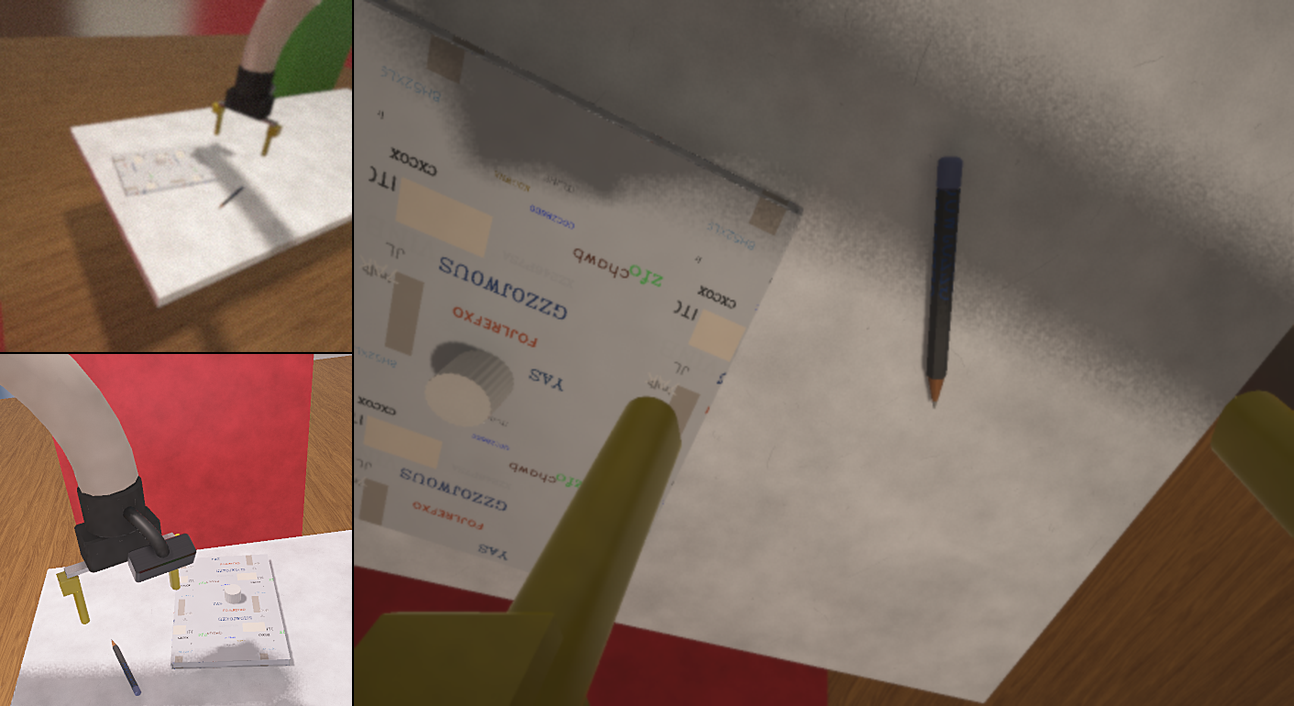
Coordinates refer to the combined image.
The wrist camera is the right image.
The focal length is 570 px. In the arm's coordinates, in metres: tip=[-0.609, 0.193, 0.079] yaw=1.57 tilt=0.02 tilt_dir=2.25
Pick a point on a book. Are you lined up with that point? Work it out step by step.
Book: pixel (527, 282)
Where the gripper would land: (884, 238)
Gap right in the picture ≈ -0.142 m
Gap up in the picture ≈ -0.010 m
Picture right, in the arm's axes = (cos(yaw), sin(yaw)) = (cos(1.57), sin(1.57)) = (0.001, 1.000)
Picture up, in the arm's axes = (-sin(yaw), cos(yaw)) = (-1.000, 0.001)
Move = gap right × picture right + gap up × picture up = -0.142 × (0.001, 1.000) + (-0.010) × (-1.000, 0.001) = (0.010, -0.142) m
New position = tip + move = (-0.609, 0.193) + (0.010, -0.142) = (-0.599, 0.051) m
Distance to move = √(0.010² + (-0.142)²) = 0.142 m
Lined up (within 0.02 m)? 0.142 ≥ 0.02, so no
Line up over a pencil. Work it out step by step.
Pencil: pixel (943, 270)
Where the gripper would land: (884, 238)
Gap right in the picture ≈ 0.023 m
Gap up in the picture ≈ -0.011 m
Picture right, in the arm's axes = (cos(yaw), sin(yaw)) = (cos(1.57), sin(1.57)) = (0.001, 1.000)
Picture up, in the arm's axes = (-sin(yaw), cos(yaw)) = (-1.000, 0.001)
Move = gap right × picture right + gap up × picture up = 0.023 × (0.001, 1.000) + (-0.011) × (-1.000, 0.001) = (0.011, 0.023) m
New position = tip + move = (-0.609, 0.193) + (0.011, 0.023) = (-0.598, 0.216) m
Distance to move = √(0.011² + 0.023²) = 0.025 m
Lined up already (within 0.02 m)? 0.025 ≥ 0.02, so no
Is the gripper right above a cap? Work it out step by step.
Cap: pixel (469, 388)
Where the gripper would land: (884, 238)
Gap right in the picture ≈ -0.166 m
Gap up in the picture ≈ -0.047 m
Picture right, in the arm's axes = (cos(yaw), sin(yaw)) = (cos(1.57), sin(1.57)) = (0.001, 1.000)
Picture up, in the arm's axes = (-sin(yaw), cos(yaw)) = (-1.000, 0.001)
Move = gap right × picture right + gap up × picture up = -0.166 × (0.001, 1.000) + (-0.047) × (-1.000, 0.001) = (0.047, -0.166) m
New position = tip + move = (-0.609, 0.193) + (0.047, -0.166) = (-0.562, 0.027) m
Distance to move = √(0.047² + (-0.166)²) = 0.173 m
Lined up (within 0.02 m)? 0.173 ≥ 0.02, so no
